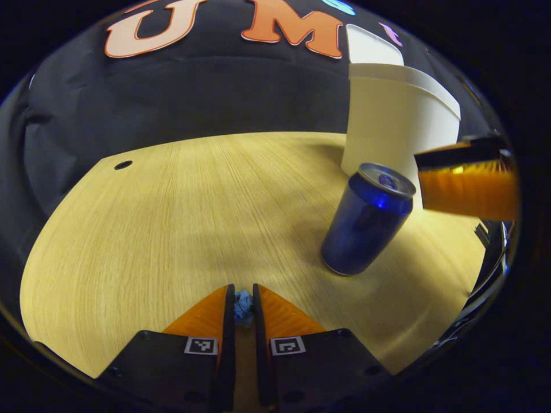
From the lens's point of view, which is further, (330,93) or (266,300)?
(330,93)

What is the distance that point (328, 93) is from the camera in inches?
15.50

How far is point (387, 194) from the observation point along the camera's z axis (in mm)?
109

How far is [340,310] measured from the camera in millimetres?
132

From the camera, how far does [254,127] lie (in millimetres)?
490

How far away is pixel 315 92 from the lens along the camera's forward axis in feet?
1.309

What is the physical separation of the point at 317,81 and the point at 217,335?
558 millimetres

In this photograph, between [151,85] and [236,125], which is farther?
[236,125]

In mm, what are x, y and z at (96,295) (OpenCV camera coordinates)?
(-179, 108, 98)

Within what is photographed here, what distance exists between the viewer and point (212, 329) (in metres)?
0.072

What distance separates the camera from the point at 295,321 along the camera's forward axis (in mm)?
88

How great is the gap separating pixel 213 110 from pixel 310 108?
263mm

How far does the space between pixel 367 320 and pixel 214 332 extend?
5.43 inches

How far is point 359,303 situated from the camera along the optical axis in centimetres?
13.6

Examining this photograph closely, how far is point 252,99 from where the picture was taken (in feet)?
1.347

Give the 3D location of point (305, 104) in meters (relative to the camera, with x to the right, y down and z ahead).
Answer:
(0.096, -0.319, 0.438)

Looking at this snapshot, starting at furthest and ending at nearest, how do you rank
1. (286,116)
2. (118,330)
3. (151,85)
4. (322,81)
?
(286,116)
(322,81)
(151,85)
(118,330)

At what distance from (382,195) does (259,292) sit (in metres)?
0.116

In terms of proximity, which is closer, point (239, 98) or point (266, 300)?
point (266, 300)

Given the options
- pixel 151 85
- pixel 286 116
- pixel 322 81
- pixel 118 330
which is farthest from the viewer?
pixel 286 116

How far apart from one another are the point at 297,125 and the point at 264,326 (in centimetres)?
55.0

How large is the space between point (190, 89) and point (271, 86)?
0.213 metres

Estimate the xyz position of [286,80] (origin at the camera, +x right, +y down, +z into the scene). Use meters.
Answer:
(0.050, -0.379, 0.380)
